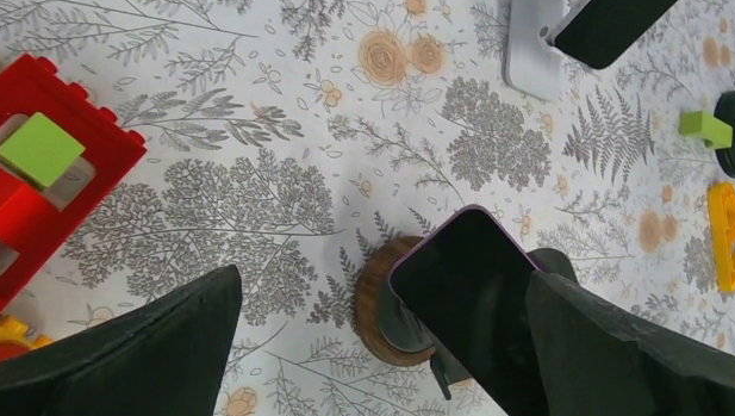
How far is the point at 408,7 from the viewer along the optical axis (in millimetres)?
382

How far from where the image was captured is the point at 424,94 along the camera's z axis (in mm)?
387

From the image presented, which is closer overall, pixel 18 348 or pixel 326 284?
pixel 18 348

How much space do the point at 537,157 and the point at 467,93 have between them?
0.095 m

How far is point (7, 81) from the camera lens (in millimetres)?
232

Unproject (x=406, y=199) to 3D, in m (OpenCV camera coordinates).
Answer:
(0.029, -0.006, 0.376)

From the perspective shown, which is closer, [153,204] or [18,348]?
[18,348]

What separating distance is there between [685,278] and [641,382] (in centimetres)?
59.8

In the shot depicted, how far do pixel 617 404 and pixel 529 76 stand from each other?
389 millimetres

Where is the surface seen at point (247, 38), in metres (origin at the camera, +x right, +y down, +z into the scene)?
(-0.073, -0.103, 0.319)

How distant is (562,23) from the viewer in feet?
1.245

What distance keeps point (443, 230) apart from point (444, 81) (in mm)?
173

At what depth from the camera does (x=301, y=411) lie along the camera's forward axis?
1.080 feet

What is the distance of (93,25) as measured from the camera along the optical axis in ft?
0.907

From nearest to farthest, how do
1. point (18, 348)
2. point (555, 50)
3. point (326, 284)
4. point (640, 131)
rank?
point (18, 348) < point (326, 284) < point (555, 50) < point (640, 131)

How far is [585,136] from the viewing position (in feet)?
1.596

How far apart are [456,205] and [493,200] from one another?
41mm

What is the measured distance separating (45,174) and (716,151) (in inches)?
27.67

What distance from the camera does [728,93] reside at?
2.065 feet

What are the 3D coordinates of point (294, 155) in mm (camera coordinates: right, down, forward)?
(-46, -33, 332)

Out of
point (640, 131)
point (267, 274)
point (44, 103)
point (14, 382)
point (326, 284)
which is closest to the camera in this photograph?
point (14, 382)

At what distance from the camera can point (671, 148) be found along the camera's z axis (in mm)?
568

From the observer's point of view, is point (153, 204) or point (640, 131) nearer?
point (153, 204)
